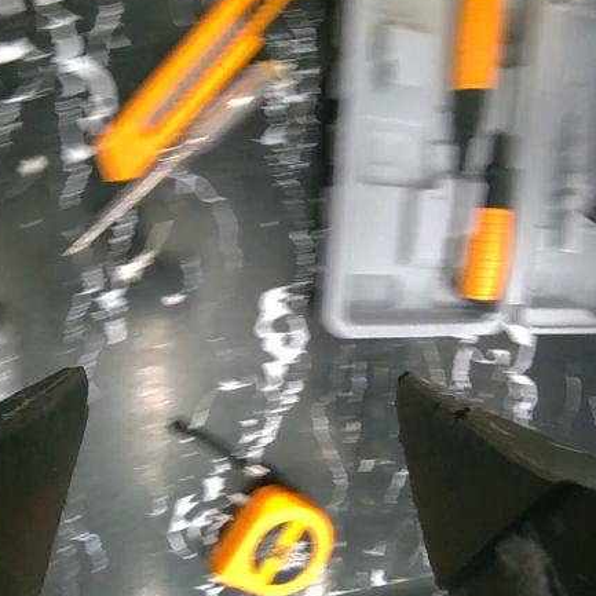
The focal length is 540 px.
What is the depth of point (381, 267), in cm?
29.8
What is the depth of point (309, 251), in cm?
29.4
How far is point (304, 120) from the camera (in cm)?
27.9
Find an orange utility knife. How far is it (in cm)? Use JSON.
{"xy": [223, 41], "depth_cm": 24.7}
